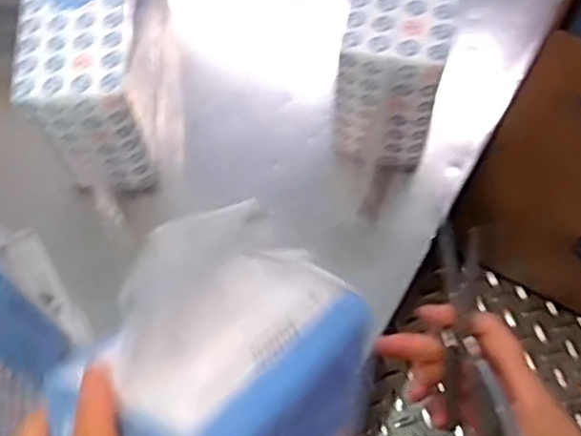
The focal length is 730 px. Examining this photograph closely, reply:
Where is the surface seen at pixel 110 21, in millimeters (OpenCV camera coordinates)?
(-148, -161, 584)

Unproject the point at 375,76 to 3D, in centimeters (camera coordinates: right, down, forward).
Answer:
(6.7, -11.3, 58.5)

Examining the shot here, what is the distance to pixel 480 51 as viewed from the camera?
0.841 m

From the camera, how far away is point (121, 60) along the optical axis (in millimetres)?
565

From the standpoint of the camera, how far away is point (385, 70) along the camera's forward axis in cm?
57.7

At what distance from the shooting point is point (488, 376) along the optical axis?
39.5 cm

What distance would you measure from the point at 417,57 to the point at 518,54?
29.1 cm

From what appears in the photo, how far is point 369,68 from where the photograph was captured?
0.578 m

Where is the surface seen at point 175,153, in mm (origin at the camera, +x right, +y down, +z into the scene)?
(-144, -81, 895)

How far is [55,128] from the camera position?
58.0 cm

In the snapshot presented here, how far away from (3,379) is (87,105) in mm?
215

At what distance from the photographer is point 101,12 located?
0.588 m

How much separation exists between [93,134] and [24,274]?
0.511 feet

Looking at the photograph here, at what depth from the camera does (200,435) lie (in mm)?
269

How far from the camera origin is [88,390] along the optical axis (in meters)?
0.273
